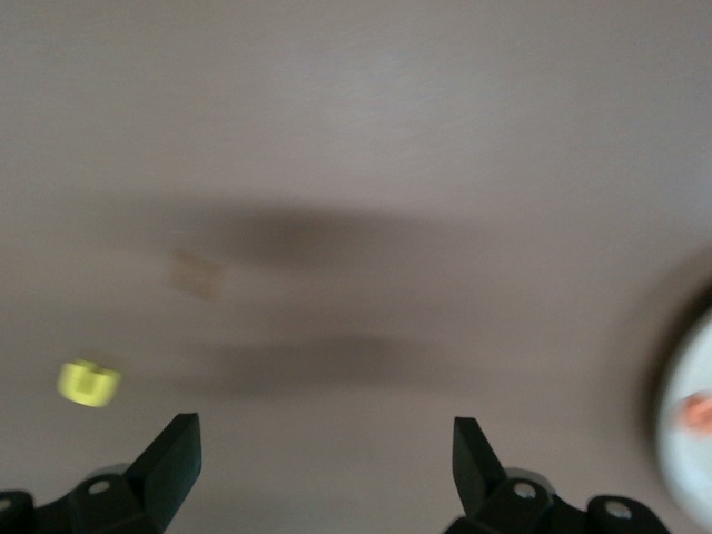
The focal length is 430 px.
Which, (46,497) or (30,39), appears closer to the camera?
(30,39)

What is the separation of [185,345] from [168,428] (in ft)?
0.431

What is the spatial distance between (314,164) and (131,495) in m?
0.177

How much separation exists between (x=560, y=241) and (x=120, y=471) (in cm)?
31.0

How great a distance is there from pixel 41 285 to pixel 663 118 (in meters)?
0.365

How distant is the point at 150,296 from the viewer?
0.251m

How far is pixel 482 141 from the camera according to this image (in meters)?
0.236

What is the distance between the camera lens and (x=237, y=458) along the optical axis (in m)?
0.277

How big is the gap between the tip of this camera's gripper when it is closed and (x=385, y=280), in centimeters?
10.6

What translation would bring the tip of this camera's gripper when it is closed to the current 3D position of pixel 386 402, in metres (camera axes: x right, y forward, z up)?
(0.028, 0.106, -0.024)

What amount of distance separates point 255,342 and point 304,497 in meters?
0.114

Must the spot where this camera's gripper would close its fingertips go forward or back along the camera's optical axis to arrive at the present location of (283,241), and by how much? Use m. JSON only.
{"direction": "forward", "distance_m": 0.082}

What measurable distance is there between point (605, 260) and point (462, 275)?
85 mm

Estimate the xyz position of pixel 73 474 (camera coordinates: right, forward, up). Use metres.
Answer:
(-0.185, 0.277, -0.134)

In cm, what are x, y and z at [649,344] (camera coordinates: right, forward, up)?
(18.0, 26.4, -4.7)

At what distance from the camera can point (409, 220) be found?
0.244m

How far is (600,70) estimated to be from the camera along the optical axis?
0.229 m

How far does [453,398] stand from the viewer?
0.885 feet

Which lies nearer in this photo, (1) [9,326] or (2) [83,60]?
(2) [83,60]

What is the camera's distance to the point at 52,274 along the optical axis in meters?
0.247

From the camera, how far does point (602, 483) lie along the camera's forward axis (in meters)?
0.285

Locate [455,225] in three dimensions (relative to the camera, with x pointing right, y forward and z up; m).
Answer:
(0.055, 0.245, 0.025)

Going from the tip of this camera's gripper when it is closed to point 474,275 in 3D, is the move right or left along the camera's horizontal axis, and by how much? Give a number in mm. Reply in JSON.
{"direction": "right", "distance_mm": 79}

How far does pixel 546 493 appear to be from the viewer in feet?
0.339

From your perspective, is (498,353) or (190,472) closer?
(190,472)

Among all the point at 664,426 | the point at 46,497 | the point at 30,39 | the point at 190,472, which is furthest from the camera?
the point at 46,497

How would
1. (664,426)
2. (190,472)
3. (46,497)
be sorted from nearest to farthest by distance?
1. (190,472)
2. (664,426)
3. (46,497)
